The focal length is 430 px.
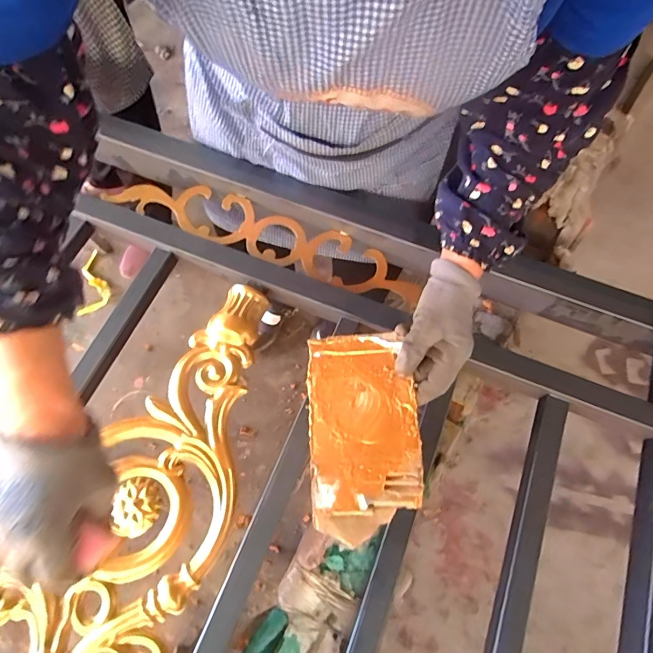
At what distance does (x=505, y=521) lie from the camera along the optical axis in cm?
113.2

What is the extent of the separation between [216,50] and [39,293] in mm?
204

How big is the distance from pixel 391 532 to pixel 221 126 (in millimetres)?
524

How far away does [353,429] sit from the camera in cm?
43.3

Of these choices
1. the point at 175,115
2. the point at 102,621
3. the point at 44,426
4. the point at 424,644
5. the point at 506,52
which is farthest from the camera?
the point at 175,115

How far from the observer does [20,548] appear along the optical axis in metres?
0.288

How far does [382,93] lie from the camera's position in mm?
305

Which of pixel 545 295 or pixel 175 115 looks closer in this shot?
pixel 545 295

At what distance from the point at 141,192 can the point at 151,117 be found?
0.603m

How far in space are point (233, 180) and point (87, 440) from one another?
0.390 meters

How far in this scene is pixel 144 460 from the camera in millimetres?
467

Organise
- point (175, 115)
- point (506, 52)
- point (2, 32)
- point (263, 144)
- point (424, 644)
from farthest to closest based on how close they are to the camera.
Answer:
point (175, 115) > point (424, 644) > point (263, 144) > point (506, 52) > point (2, 32)

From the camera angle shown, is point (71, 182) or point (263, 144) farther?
point (263, 144)

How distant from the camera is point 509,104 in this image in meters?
0.387

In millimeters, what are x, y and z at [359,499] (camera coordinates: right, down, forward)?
(31, 162, 407)

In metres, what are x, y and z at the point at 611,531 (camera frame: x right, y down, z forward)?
(0.759, 0.545, 1.152)

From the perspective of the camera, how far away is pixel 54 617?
408mm

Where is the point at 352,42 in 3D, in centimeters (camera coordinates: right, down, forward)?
(1.5, -16.9, 25.7)

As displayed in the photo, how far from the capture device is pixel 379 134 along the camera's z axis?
1.494 feet

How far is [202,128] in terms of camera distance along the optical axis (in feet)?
1.942

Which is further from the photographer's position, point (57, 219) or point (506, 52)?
point (57, 219)

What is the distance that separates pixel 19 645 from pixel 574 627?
4.608 ft

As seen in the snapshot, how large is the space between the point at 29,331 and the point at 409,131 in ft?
1.305
